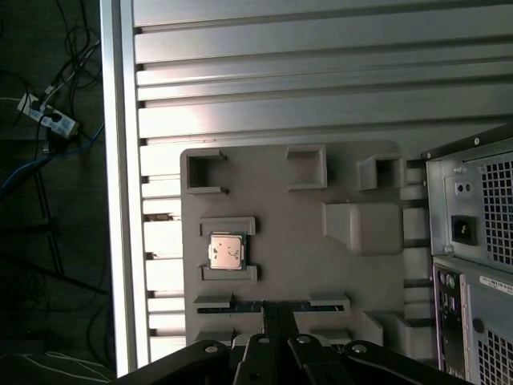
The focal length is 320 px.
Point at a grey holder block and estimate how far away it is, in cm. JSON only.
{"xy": [309, 168], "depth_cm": 31.4}
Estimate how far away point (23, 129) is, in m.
1.16
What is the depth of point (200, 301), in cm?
30.3
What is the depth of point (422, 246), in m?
0.32
